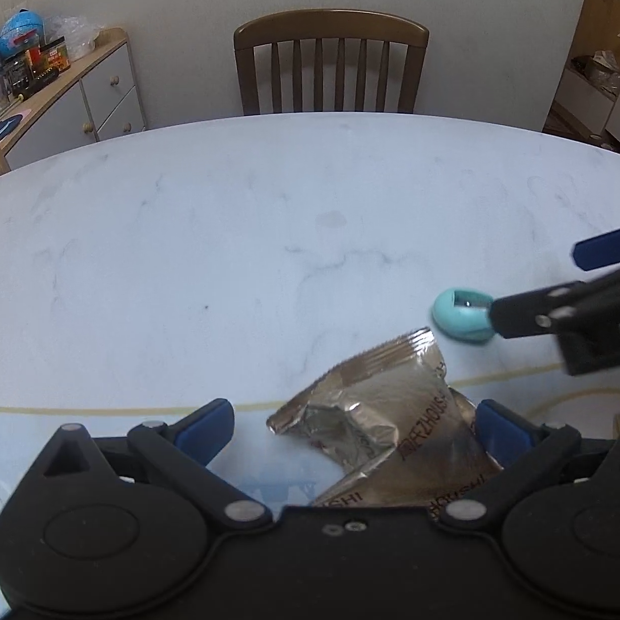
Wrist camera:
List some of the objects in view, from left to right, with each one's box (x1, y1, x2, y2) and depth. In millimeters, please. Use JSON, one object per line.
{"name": "white cupboard", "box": [6, 43, 145, 169], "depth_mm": 585}
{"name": "white drawer cabinet", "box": [81, 45, 135, 129], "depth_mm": 573}
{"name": "white drawer cabinet", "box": [98, 88, 144, 141], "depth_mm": 716}
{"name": "brown wooden chair", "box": [234, 9, 429, 115], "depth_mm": 669}
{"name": "gold foil snack packet", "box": [268, 329, 500, 514], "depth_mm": 124}
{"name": "turquoise pencil sharpener", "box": [431, 288, 495, 343], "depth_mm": 197}
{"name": "white drawer cabinet", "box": [554, 69, 613, 135], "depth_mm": 1993}
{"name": "clear plastic bag", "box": [592, 50, 619, 72], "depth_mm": 1724}

